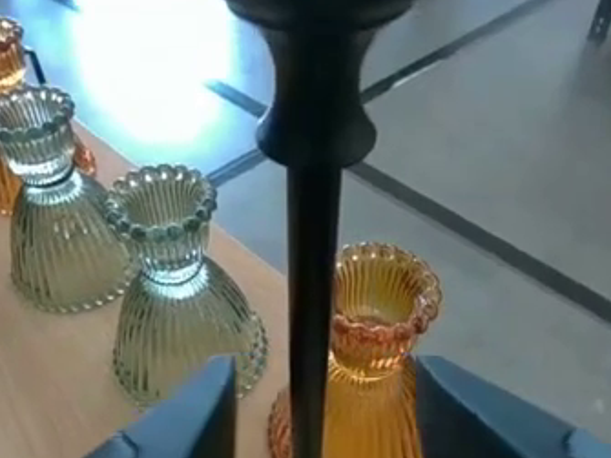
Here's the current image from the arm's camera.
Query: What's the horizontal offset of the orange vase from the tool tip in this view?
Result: Right: 1.5cm.
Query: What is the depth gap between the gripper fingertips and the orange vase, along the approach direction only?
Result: Approx. 7.4cm.
